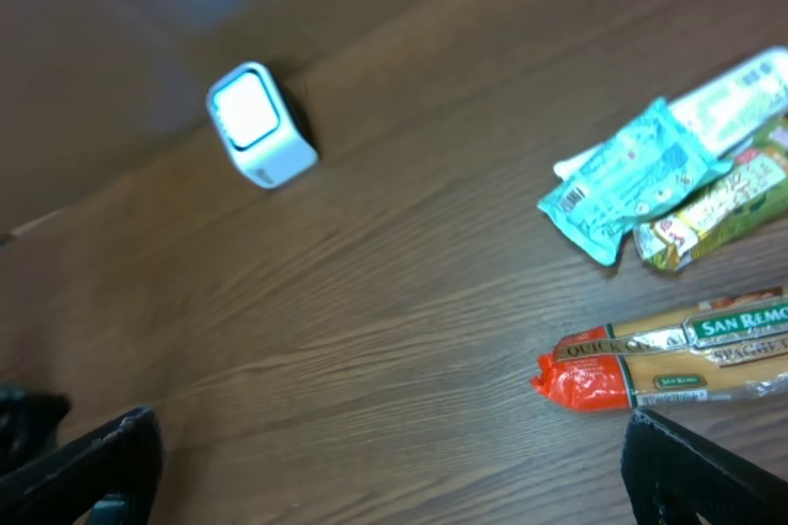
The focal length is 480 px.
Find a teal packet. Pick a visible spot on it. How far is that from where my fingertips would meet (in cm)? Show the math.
Where the fingertips would meet: pixel (390, 434), depth ≈ 9.5 cm
Teal packet: pixel (653, 162), depth ≈ 37.4 cm
Ahead = object depth - fingertip depth = 37.4 - 9.5 = 27.9 cm
Right of the fingertips ≈ 20.8 cm
Down from the fingertips ≈ -11.3 cm
Total distance = sqrt(ahead^2 + right^2 + down^2) = sqrt(27.9^2 + 20.8^2 + (-11.3)^2) = 36.6 cm
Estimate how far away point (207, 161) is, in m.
0.69
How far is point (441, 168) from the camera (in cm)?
51.7
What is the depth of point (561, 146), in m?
0.46
